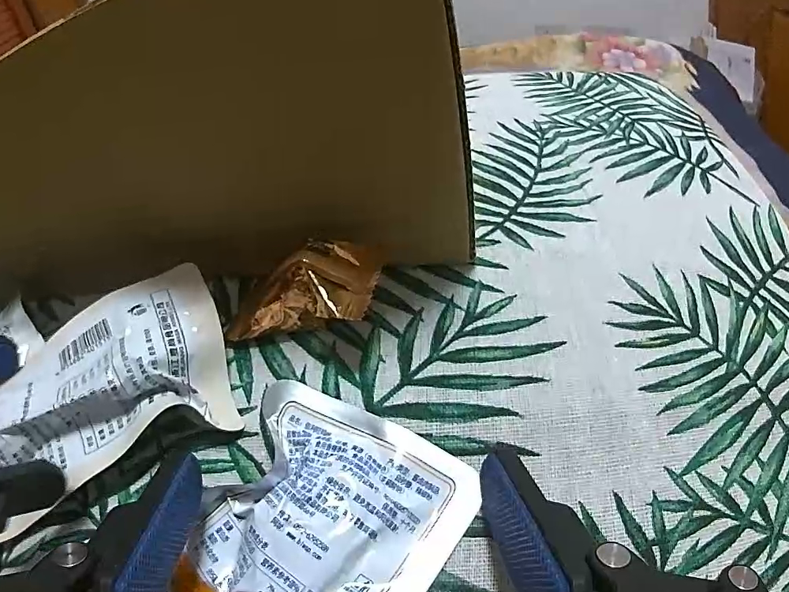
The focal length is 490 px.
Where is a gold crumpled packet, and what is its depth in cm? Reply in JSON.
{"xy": [314, 290], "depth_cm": 15.0}
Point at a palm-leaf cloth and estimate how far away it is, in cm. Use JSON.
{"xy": [669, 361], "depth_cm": 12.7}
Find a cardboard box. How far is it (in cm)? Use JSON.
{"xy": [211, 148], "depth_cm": 14.6}
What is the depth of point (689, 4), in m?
1.22
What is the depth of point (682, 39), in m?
1.35
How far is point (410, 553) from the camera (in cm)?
11.2
